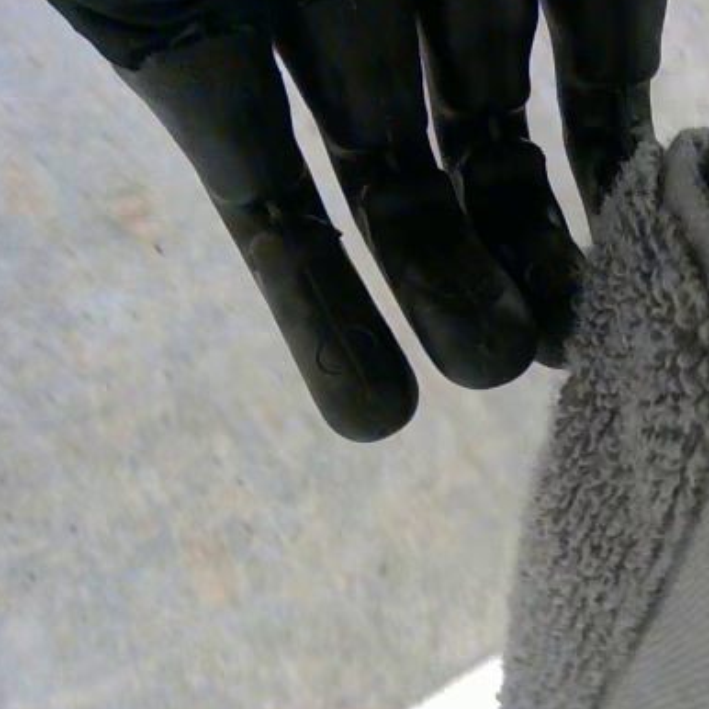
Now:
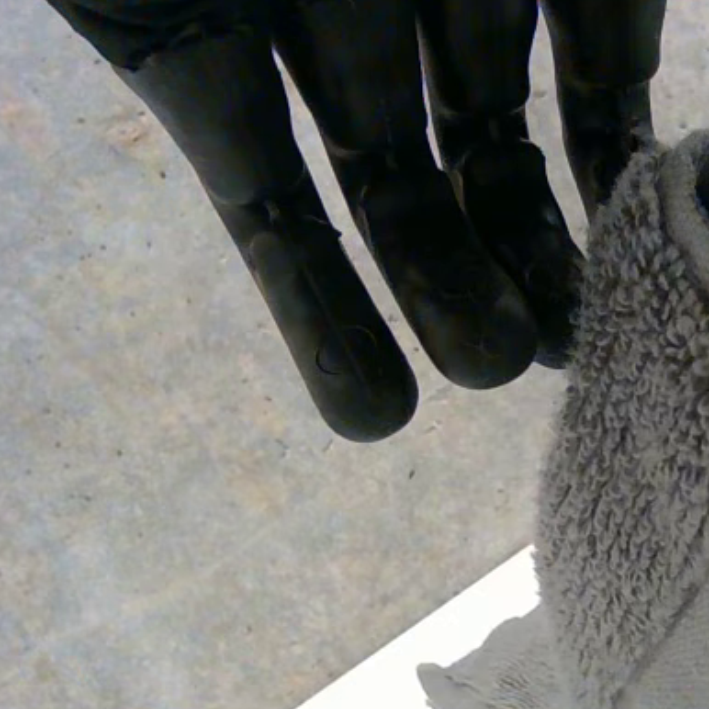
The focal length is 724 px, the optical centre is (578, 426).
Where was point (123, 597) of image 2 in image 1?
[55, 688]
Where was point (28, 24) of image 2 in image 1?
[46, 101]
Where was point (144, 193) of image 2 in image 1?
[137, 266]
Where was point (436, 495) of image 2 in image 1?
[406, 593]
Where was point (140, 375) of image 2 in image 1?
[108, 449]
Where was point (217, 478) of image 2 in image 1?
[175, 562]
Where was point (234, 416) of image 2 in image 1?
[201, 497]
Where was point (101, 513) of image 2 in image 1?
[45, 593]
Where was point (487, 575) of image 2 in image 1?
[454, 684]
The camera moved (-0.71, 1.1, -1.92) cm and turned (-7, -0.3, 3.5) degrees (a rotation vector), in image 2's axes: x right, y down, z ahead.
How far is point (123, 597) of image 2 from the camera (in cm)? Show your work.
In image 1: (55, 688)
Lens distortion: small
With the camera's turn undone = (55, 688) rotated by (7, 0.3, -3.5) degrees = (94, 621)
Parallax in x = 94 - 123 = -29 px
Pixels from centre = 94 - 578 = -484 px
Depth = (focal length * move right - pixels from centre * move ahead) / parallax = (724 * (-0.71) - (-484) * (-1.92)) / (-29) = (-514.04 - 929.28) / (-29) = -1443.32 / (-29) = 49.8 cm
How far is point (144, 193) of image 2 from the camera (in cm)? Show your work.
In image 1: (137, 266)
Lens distortion: small
With the camera's turn undone = (137, 266) rotated by (7, 0.3, -3.5) degrees = (116, 199)
Parallax in x = 116 - 144 = -28 px
Pixels from centre = 116 - 578 = -462 px
Depth = (focal length * move right - pixels from centre * move ahead) / parallax = (724 * (-0.71) - (-462) * (-1.92)) / (-28) = (-514.04 - 887.04) / (-28) = -1401.08 / (-28) = 50.0 cm
